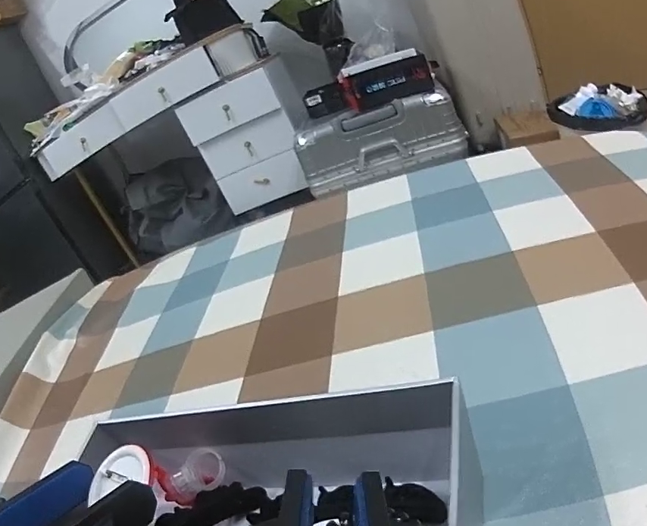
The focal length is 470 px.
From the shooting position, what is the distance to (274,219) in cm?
52.2

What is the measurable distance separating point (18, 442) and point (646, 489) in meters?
0.488

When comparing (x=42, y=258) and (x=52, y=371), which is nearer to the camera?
(x=52, y=371)

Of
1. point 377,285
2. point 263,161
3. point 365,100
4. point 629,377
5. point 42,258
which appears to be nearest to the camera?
point 629,377

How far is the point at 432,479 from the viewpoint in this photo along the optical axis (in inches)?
6.93

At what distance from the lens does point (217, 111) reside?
1.512 meters

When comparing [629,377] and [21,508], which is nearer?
[21,508]

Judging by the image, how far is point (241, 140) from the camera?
5.162 feet

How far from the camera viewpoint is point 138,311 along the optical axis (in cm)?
47.1

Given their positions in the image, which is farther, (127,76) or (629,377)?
(127,76)

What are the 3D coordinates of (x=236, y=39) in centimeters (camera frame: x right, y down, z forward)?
(-29.0, -77.8, 145.1)

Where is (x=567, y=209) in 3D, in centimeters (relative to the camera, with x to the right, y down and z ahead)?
(18.4, -4.9, 32.4)

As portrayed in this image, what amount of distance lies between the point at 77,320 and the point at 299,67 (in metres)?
1.591

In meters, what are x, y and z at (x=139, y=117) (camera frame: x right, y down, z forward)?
(-0.633, -0.535, 1.505)

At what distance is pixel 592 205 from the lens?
317mm

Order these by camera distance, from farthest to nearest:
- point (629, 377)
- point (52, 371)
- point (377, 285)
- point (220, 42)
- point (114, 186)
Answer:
1. point (114, 186)
2. point (220, 42)
3. point (52, 371)
4. point (377, 285)
5. point (629, 377)

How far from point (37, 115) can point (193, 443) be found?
6.959 ft

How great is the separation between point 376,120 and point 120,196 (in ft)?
4.218

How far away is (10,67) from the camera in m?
1.628

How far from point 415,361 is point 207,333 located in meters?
0.188

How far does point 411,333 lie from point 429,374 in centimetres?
3.7

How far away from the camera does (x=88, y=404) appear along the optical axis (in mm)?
361

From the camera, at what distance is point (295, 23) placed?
1.566 meters
